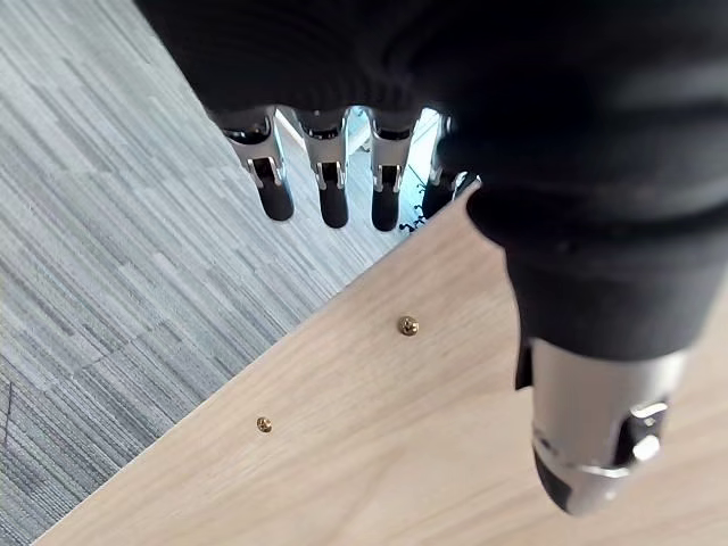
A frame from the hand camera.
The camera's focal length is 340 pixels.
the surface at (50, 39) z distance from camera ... 117.4 centimeters
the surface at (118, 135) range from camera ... 116.5 centimeters
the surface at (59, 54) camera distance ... 116.8 centimeters
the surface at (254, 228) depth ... 146.1 centimeters
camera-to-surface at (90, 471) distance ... 61.0 centimeters
